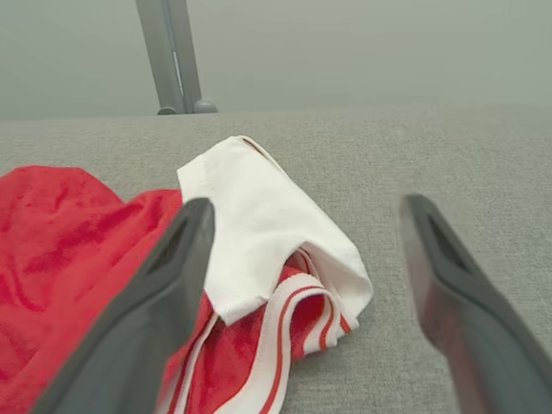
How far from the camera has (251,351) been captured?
229mm

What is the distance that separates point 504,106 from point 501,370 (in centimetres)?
44.3

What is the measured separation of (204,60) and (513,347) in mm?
701

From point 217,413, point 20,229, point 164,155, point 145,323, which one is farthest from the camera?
point 164,155

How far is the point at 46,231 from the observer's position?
0.930 ft

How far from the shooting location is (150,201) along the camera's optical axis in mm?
304

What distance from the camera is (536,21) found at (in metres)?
0.648

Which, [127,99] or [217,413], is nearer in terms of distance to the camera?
[217,413]

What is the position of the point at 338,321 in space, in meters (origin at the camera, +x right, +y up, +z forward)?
(0.031, -0.056, 0.233)

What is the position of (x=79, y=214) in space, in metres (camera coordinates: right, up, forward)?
(-0.120, -0.004, 0.291)

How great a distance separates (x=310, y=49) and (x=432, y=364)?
554 millimetres

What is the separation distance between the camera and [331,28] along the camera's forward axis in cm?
66.7

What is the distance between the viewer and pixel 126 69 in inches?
27.91

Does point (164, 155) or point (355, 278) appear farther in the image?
point (164, 155)

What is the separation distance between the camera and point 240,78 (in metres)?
0.725

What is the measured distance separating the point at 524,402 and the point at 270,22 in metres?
0.674

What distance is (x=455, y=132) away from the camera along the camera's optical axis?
408 mm

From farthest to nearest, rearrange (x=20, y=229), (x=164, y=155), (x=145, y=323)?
(x=164, y=155) → (x=20, y=229) → (x=145, y=323)

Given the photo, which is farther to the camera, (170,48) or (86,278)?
(170,48)

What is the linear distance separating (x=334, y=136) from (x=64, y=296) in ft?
0.812

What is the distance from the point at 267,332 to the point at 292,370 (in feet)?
0.097

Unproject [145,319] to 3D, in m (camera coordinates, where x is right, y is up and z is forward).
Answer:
(-0.022, -0.019, 0.082)

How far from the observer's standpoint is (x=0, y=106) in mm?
747
